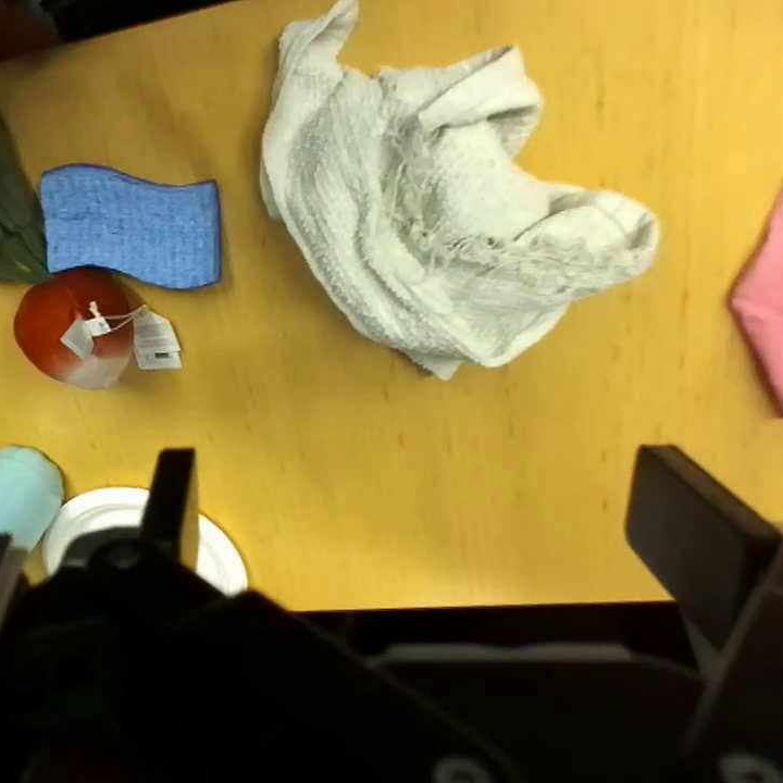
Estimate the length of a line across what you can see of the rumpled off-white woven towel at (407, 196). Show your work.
Actual size ≈ 14.9 cm
Edge pixels: (313, 274), (537, 90)
Apparent size = √((537 - 313)² + (274 - 90)²) = 290 px
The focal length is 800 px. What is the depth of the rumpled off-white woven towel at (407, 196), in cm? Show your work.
Distance from the camera = focal length × actual size / apparent size = 800 × 14.9 / 290 = 41.1 cm
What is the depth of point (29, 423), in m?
0.63
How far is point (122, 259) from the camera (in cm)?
50.8
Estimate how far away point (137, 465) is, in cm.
62.5
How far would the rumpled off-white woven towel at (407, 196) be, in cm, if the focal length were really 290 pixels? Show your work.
Distance from the camera = focal length × actual size / apparent size = 290 × 14.9 / 290 = 14.9 cm
